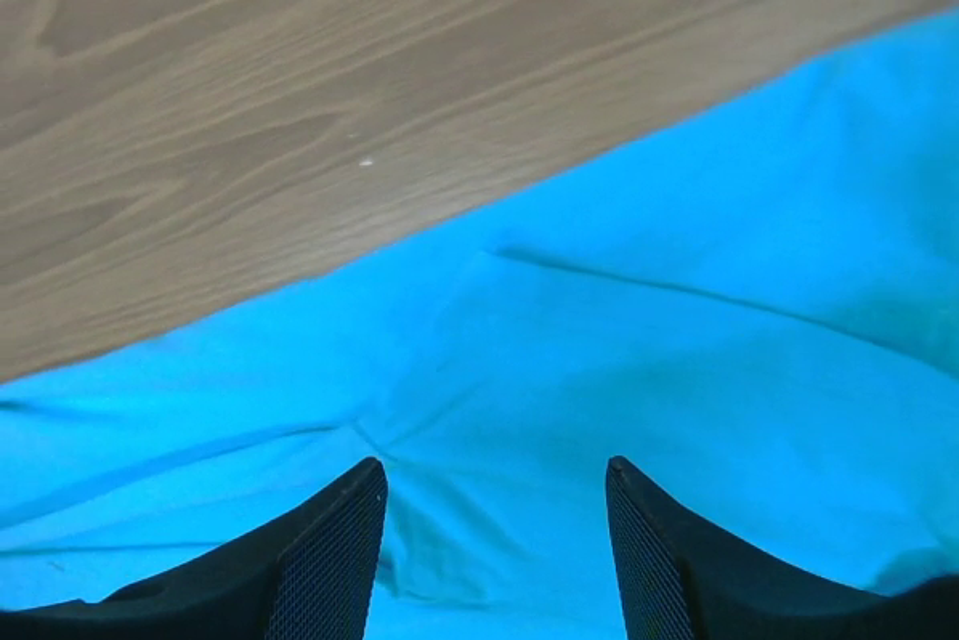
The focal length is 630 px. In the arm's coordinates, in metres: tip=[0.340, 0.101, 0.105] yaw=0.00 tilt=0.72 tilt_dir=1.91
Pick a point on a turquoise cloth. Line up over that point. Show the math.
Turquoise cloth: pixel (764, 303)
Where the gripper would land: (568, 395)
Error right in the picture ≈ 0.066 m
Error up in the picture ≈ 0.034 m
Picture right, in the arm's axes = (cos(yaw), sin(yaw)) = (cos(0.00), sin(0.00)) = (1.000, 0.000)
Picture up, in the arm's axes = (-sin(yaw), cos(yaw)) = (0.000, 1.000)
Move = error right × picture right + error up × picture up = 0.066 × (1.000, 0.000) + 0.034 × (0.000, 1.000) = (0.066, 0.034) m
New position = tip + move = (0.340, 0.101) + (0.066, 0.034) = (0.406, 0.135) m
Distance to move = √(0.066² + 0.034²) = 0.074 m
Lined up to begin with (within 0.02 m)? 0.074 ≥ 0.02, so no
